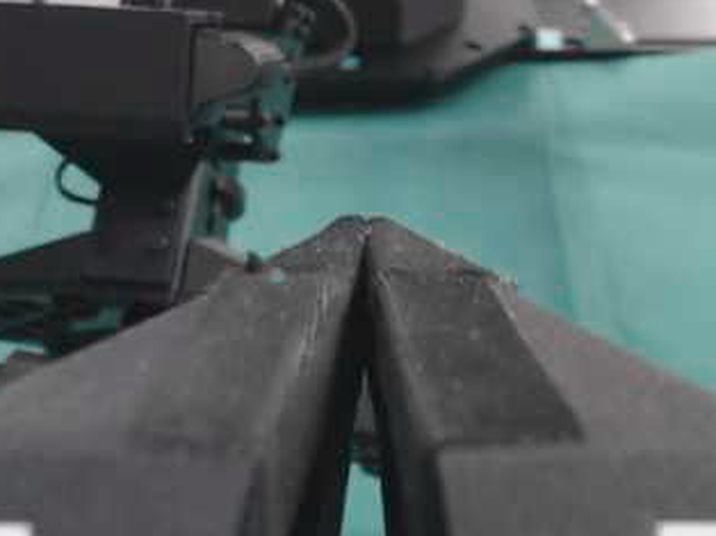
(1) Say the depth of point (x=42, y=37). (Unit: millimeters)
Solution: Its depth is about 328 millimetres.
(2) Please determine how far apart point (x=477, y=26) and point (x=106, y=277) are. (Unit: millimeters)
Solution: About 369 millimetres, straight-line.
(3) Checking: how far is point (x=33, y=151) from point (x=523, y=80), in millimeters?
Solution: About 228 millimetres, straight-line.
(4) Find the depth of point (x=397, y=55). (Unit: millimeters)
Solution: About 663 millimetres.
(5) What is the true 3D distance from point (x=151, y=144) to point (x=397, y=55), in millimeters?
Solution: I'd say 334 millimetres.
(6) Quick one: depth of point (x=523, y=80), in millimeters?
Solution: About 680 millimetres.
(7) Range to point (x=106, y=277), in millimeters?
Solution: It's 362 millimetres away.
(8) What depth does the camera see point (x=477, y=26) at, in millimeters?
Solution: It's 690 millimetres away.
